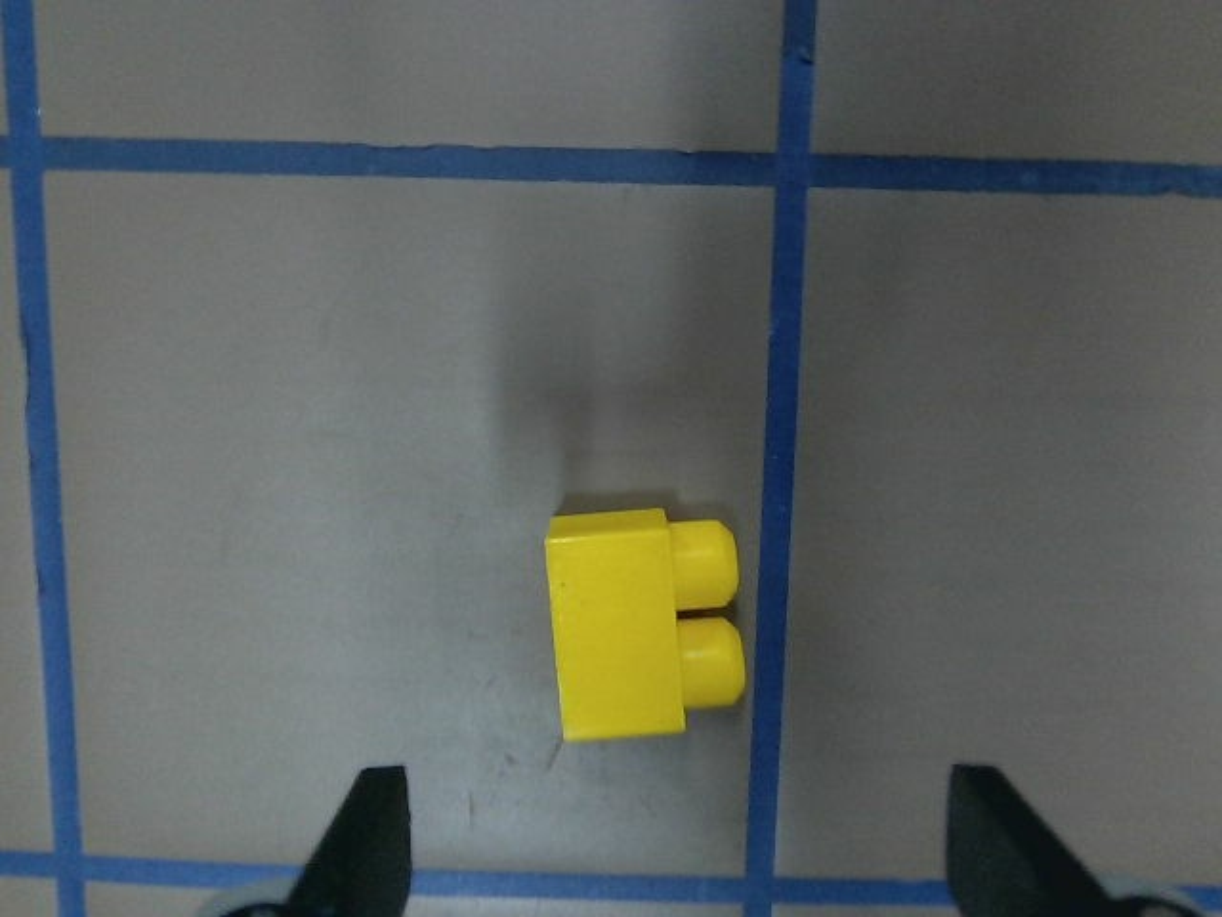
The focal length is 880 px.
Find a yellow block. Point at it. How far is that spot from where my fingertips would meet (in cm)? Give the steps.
Where the fingertips would meet: at (684, 778), depth ≈ 16.0 cm
Yellow block: at (634, 663), depth ≈ 26.1 cm
Ahead = object depth − fingertip depth = 26.1 − 16.0 = 10.1 cm
Right of the fingertips ≈ -0.7 cm
Down from the fingertips ≈ 0.3 cm
Total distance = √(ahead² + right² + down²) = √(10.1² + (-0.7)² + 0.3²) = 10.1 cm
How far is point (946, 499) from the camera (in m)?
0.283
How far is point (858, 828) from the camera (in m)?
0.302
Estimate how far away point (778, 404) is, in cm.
27.8
